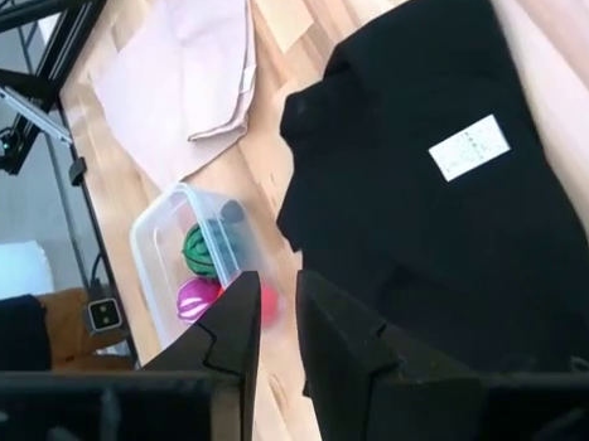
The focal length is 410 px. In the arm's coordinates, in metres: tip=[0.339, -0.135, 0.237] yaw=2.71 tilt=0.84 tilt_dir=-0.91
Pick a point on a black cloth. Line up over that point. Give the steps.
Black cloth: at (458, 252)
Spot straight below the gripper: (504, 245)
Error right in the image ≈ -0.027 m
Error up in the image ≈ -0.006 m
Image right, in the arm's axes = (cos(yaw), sin(yaw)) = (cos(2.71), sin(2.71)) = (-0.908, 0.418)
Image up, in the arm's axes = (-sin(yaw), cos(yaw)) = (-0.418, -0.908)
Move = error right · image right + error up · image up = -0.027 · (-0.908, 0.418) + (-0.006) · (-0.418, -0.908) = (0.027, -0.006) m
New position = tip + move = (0.339, -0.135) + (0.027, -0.006) = (0.366, -0.141) m
Distance to move = √(0.027² + (-0.006)²) = 0.028 m
Lined up before moving (within 0.02 m)? 0.028 ≥ 0.02, so no
